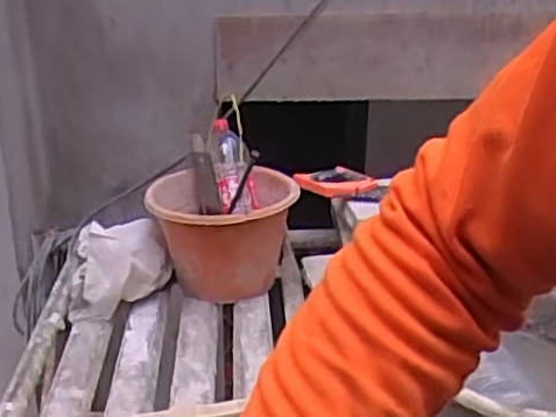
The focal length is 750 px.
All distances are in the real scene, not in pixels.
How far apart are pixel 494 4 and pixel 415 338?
149.3cm

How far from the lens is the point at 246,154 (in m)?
1.442

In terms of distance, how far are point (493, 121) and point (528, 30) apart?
133.6 cm

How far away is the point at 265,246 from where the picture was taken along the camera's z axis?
1.390m

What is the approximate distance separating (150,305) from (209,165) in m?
0.291

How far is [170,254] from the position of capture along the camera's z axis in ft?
4.548

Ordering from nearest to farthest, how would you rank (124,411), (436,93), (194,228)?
(124,411)
(194,228)
(436,93)

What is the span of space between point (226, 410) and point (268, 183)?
561 millimetres

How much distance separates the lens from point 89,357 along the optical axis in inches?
48.21

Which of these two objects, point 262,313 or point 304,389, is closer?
point 304,389

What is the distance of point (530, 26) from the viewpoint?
1562mm

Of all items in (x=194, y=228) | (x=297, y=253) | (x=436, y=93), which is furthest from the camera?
(x=436, y=93)

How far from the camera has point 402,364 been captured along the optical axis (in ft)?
1.218

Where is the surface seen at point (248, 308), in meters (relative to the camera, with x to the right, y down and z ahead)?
(-0.053, 0.180, 1.353)

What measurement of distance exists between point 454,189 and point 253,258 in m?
1.037

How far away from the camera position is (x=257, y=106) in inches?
69.06

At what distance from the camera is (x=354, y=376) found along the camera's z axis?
0.372m

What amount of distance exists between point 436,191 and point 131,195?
1431 millimetres

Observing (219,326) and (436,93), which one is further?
(436,93)

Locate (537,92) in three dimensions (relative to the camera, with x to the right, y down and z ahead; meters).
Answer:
(0.108, -0.048, 0.315)

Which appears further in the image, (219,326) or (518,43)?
(518,43)

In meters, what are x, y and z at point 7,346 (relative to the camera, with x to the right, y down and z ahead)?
(-0.688, 0.351, 1.881)

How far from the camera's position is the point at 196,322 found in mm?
1298
